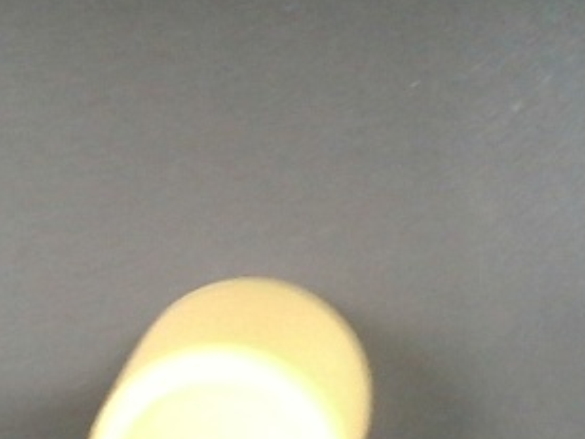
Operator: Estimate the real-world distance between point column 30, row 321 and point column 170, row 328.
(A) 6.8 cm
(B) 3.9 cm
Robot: (A) 6.8 cm
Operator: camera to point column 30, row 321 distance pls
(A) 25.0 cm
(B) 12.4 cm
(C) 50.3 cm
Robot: (A) 25.0 cm
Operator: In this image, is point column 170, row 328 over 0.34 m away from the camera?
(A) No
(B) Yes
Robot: (A) No
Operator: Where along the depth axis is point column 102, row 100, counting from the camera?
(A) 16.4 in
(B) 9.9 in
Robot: (B) 9.9 in
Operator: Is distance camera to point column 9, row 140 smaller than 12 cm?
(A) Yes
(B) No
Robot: (B) No
